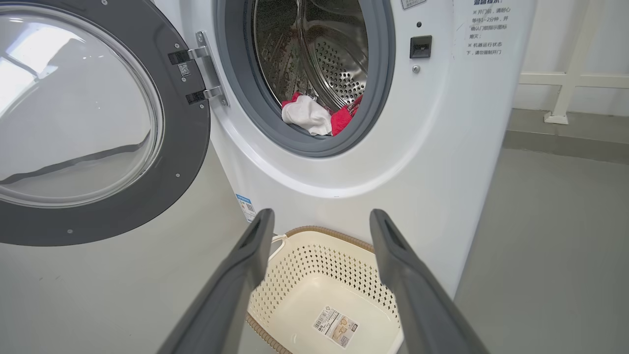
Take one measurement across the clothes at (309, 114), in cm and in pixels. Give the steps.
True span: about 6.0 cm
Endpoints: (303, 128), (316, 102)
Span in pixels = sqrt((316 - 303)^2 + (128 - 102)^2) = 29 px
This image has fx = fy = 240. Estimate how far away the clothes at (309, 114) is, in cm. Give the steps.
Distance = focal length * true span / span in pixels = 240 * 6.0 / 29 = 49.7 cm
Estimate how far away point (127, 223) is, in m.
0.463
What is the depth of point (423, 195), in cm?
34.4
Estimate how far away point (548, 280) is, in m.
0.492
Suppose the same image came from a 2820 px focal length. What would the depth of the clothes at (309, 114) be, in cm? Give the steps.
Distance = focal length * true span / span in pixels = 2820 * 6.0 / 29 = 583.4 cm
